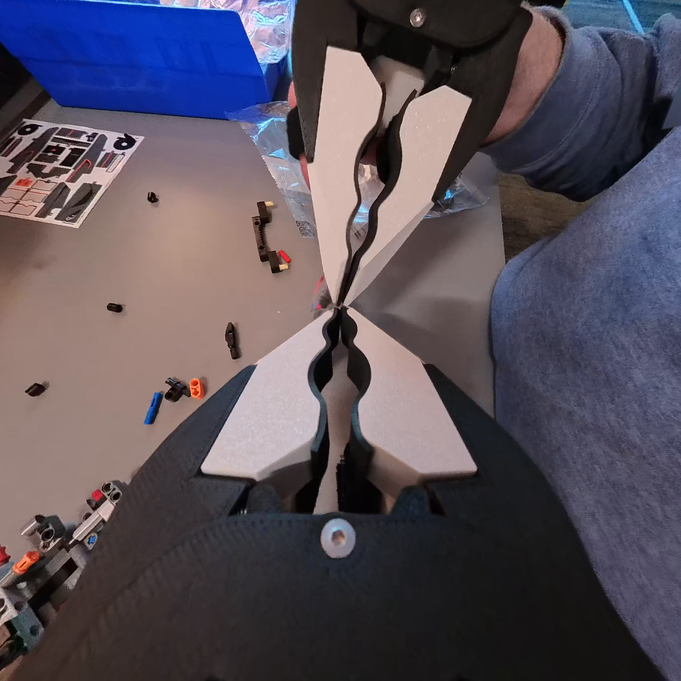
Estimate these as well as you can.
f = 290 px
The orange connector at pixel (196,388) — depth? No need to be exact.
Answer: 221 millimetres.
Please report the distance between the lens and the spot at (126,652). No need to be exact.
Answer: 38 millimetres.
What's the difference between how far the blue pin at pixel (153,407) is and how far the spot at (451,527) is from the camera? No need to be exact.
Answer: 165 millimetres.
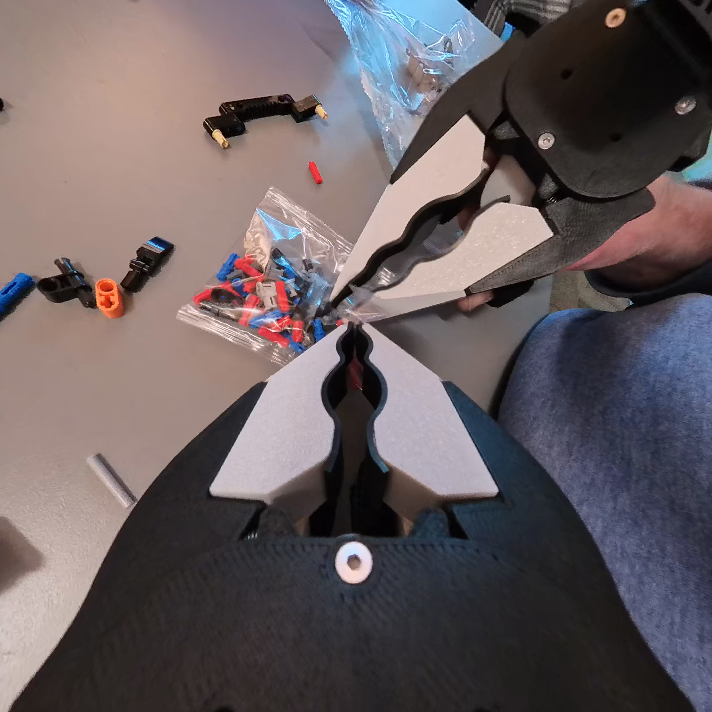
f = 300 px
The bench at pixel (115,173) — depth? No need to be exact.
Answer: 152 millimetres.
Please report the distance between the lens and the spot at (6,195). No need to be exact.
Answer: 131 millimetres.
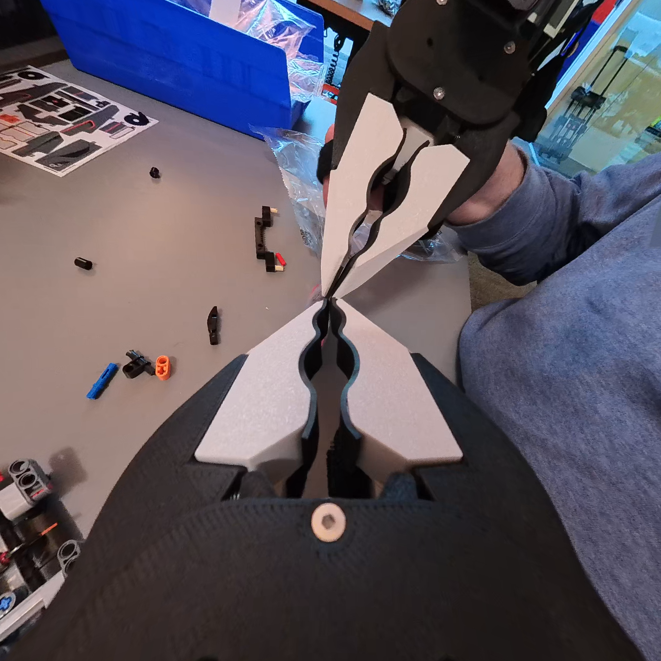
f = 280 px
The grey table at pixel (143,250) — depth? No need to be exact.
Answer: 240 millimetres.
Please report the distance between the lens and the sticker sheet at pixel (53,118). No need to be exact.
Answer: 296 millimetres.
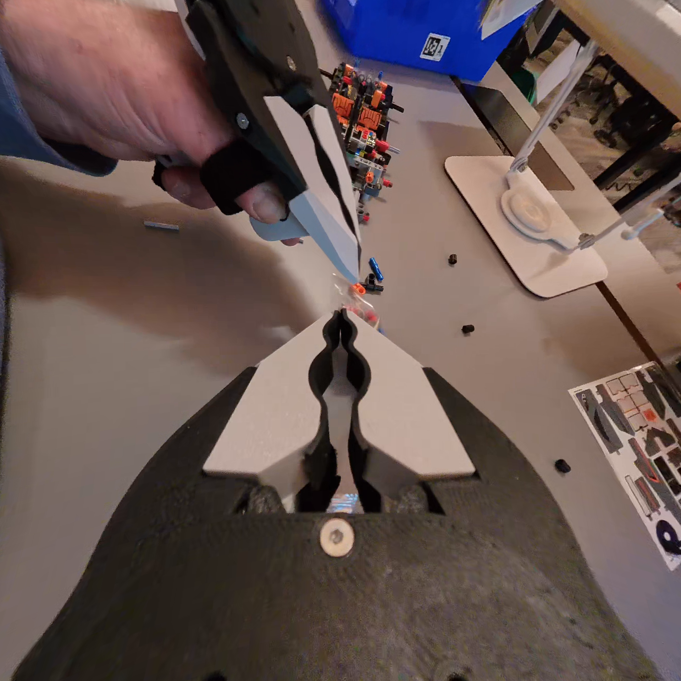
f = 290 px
The spot at (223,372) — depth? No need to be exact.
Answer: 195 millimetres.
Please report the distance between the lens and the spot at (139,438). No need to be exact.
Answer: 167 millimetres.
